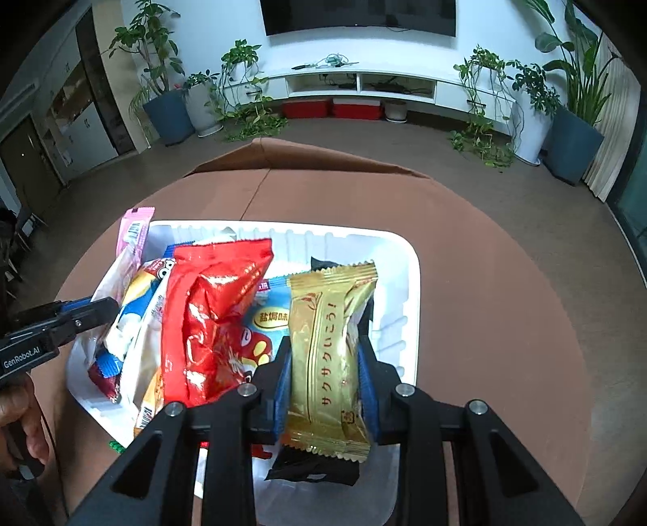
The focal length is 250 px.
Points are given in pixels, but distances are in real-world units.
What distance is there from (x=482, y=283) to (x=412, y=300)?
84 millimetres

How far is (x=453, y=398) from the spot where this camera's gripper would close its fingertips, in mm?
90

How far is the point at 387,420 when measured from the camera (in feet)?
0.216

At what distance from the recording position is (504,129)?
3.734ft

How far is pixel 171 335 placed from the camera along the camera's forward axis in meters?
0.098

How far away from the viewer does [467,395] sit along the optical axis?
12.9 centimetres

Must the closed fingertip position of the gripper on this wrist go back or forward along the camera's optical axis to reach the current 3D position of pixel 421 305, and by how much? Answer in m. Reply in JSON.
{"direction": "forward", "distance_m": 0.042}

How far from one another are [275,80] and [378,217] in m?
1.694

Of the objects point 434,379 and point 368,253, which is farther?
point 368,253

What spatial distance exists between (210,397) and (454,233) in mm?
229

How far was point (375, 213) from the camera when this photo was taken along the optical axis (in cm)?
23.2

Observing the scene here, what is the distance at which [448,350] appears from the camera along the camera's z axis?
15.0 centimetres

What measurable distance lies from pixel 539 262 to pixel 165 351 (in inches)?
44.24

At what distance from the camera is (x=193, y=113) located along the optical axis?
4.853 feet

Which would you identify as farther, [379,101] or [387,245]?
[379,101]

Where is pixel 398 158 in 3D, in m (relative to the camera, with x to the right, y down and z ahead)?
(0.380, -0.628, 1.139)

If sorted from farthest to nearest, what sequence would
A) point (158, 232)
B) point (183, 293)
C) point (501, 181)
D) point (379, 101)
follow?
point (379, 101)
point (501, 181)
point (158, 232)
point (183, 293)

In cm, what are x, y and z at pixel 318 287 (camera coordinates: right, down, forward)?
(-0.3, 0.4, 12.2)

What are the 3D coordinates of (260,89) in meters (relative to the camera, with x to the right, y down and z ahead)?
(-0.451, -1.324, 1.315)

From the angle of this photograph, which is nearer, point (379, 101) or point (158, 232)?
point (158, 232)

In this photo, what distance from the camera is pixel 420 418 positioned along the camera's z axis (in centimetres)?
6.1

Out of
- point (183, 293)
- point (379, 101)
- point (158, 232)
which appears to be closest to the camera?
point (183, 293)

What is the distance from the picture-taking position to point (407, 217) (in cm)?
22.5

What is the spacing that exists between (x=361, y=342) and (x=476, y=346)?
101 millimetres

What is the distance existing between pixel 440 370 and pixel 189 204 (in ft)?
1.107

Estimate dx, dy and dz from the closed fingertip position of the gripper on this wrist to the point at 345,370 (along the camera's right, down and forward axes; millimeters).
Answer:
(7, 2, -29)

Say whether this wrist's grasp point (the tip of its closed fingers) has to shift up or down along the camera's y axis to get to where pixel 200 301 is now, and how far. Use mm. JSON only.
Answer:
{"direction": "up", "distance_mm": 26}
